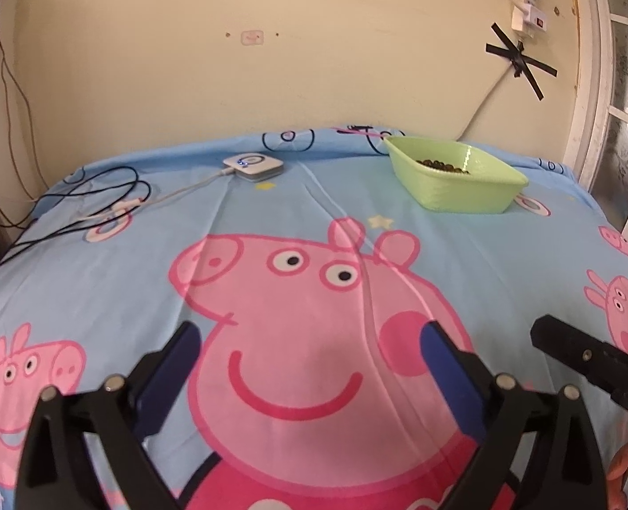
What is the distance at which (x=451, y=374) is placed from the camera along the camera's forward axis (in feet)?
0.263

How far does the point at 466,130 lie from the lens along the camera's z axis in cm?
42.6

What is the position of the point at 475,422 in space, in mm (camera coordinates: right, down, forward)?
(49, 50, 60)

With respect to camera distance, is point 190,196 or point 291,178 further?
point 291,178

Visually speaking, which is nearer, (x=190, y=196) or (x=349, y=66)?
(x=190, y=196)

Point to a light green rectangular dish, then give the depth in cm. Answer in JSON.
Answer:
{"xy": [457, 178], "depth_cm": 24.7}

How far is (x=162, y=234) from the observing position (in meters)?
0.253

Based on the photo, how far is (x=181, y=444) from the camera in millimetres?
104

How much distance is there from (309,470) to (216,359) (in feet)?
0.276

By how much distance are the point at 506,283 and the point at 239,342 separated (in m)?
0.217

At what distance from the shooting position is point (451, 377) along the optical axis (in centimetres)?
8.0

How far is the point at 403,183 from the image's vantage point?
1.092ft

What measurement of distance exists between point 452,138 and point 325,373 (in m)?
0.482

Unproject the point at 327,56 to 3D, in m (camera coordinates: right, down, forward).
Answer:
(0.023, -0.306, 0.343)

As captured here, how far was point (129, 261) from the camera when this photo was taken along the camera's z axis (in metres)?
0.217

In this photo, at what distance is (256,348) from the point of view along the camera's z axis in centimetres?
15.6

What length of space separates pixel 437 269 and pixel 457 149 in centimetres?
28.0

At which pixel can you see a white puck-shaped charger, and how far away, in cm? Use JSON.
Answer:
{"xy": [252, 167], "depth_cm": 35.4}

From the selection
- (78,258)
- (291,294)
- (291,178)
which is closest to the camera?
(291,294)
